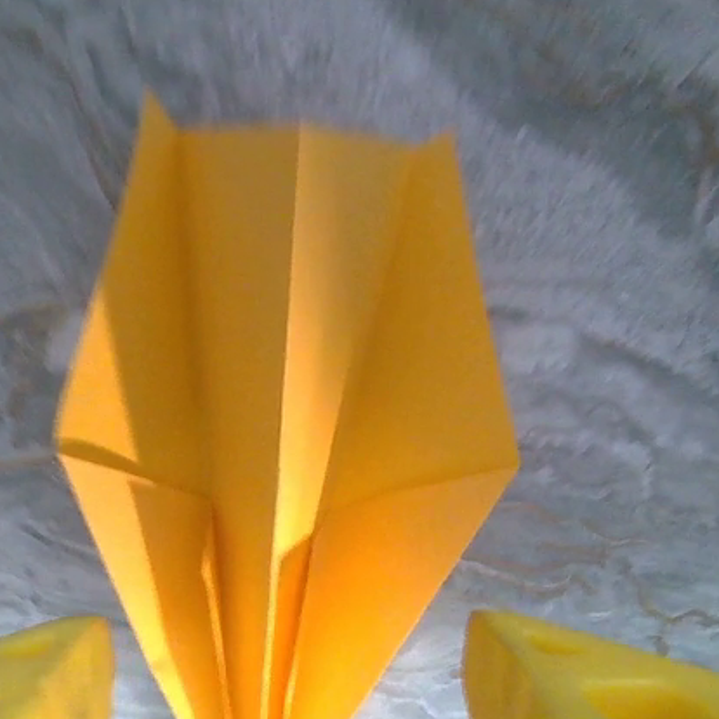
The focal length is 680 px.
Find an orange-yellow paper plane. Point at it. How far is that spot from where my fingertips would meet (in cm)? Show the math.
Where the fingertips would meet: at (285, 651), depth ≈ 9.3 cm
Orange-yellow paper plane: at (285, 436), depth ≈ 16.0 cm
Forward = object depth - fingertip depth = 16.0 - 9.3 = 6.7 cm
Right of the fingertips ≈ 0.1 cm
Down from the fingertips ≈ -2.5 cm
Total distance = √(forward² + right² + down²) = √(6.7² + 0.1² + (-2.5)²) = 7.2 cm
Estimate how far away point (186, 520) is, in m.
0.175
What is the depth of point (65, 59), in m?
0.197
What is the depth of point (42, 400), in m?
0.194
